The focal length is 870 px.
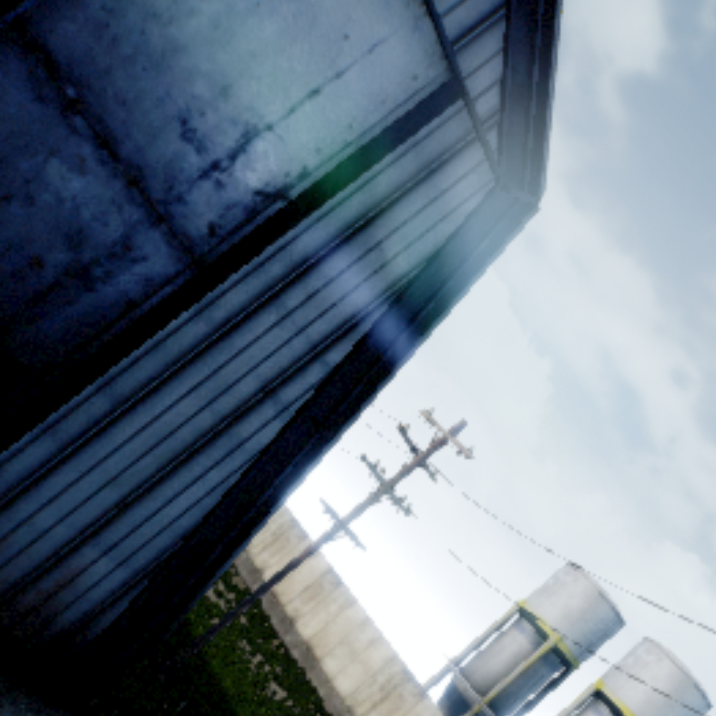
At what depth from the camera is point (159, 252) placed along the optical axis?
11939 millimetres

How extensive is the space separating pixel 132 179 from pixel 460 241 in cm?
514

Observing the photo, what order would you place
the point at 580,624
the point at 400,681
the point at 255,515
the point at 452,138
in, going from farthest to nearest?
1. the point at 580,624
2. the point at 400,681
3. the point at 255,515
4. the point at 452,138

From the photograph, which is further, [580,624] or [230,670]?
[580,624]

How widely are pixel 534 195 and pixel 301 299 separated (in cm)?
406

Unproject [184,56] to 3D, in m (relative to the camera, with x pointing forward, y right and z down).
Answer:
(11.08, -1.95, -3.44)

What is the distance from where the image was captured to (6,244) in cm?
1106

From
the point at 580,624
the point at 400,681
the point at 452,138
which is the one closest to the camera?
the point at 452,138

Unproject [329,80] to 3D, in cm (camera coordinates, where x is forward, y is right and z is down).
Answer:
(1200, -30, -351)

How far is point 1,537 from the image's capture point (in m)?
12.6

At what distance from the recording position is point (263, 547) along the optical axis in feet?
139

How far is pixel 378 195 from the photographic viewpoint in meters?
13.1

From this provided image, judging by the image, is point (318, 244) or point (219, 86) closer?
point (219, 86)

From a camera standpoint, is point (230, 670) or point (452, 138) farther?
point (230, 670)

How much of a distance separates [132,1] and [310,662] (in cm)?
3100

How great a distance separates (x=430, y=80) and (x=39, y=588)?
9.28m

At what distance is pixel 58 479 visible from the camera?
1267 centimetres

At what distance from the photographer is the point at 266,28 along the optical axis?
11.4 m

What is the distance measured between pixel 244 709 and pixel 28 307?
1633 cm

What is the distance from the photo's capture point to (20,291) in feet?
37.3

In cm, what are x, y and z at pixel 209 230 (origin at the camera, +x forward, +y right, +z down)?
(1212, -189, -159)

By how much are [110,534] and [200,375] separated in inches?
112

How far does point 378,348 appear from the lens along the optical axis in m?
14.3
